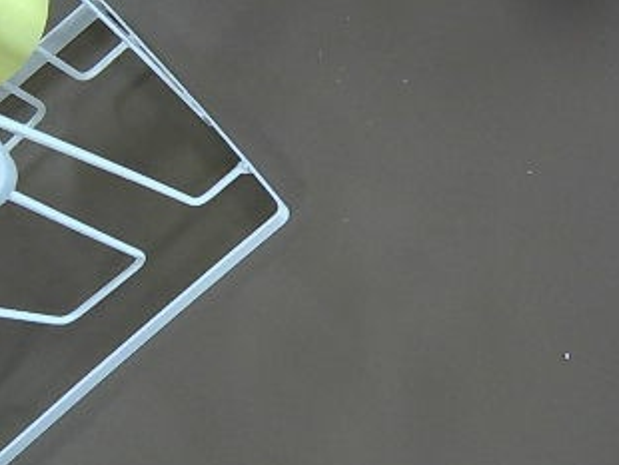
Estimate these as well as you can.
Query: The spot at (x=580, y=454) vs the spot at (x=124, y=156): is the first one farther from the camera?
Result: No.
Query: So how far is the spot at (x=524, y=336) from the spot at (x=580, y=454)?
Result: 5.1 centimeters.
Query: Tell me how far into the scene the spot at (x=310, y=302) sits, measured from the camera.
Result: 38.8 centimeters.
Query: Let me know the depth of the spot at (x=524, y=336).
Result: 36.9 centimeters.
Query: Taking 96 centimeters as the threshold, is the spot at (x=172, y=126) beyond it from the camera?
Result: No.
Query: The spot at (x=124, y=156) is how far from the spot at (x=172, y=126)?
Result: 2.4 centimeters.
